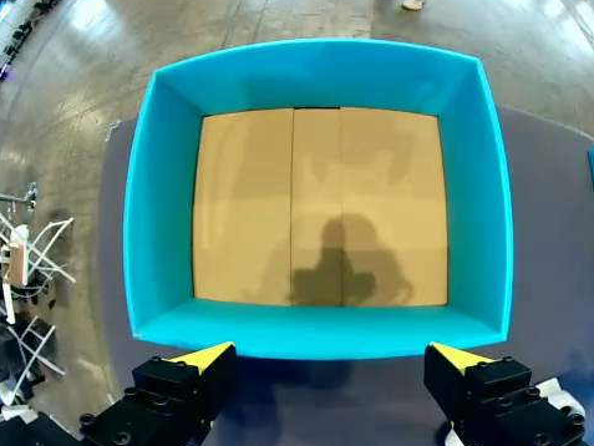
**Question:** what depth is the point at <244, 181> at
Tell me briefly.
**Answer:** Close to 35.6 centimeters.

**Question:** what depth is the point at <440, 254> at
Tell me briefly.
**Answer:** Close to 31.4 centimeters.

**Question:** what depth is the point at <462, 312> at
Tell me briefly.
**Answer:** Close to 25.9 centimeters.

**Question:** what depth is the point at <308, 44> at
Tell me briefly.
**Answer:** Close to 22.3 centimeters.

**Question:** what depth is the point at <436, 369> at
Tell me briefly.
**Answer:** Close to 8.2 centimeters.

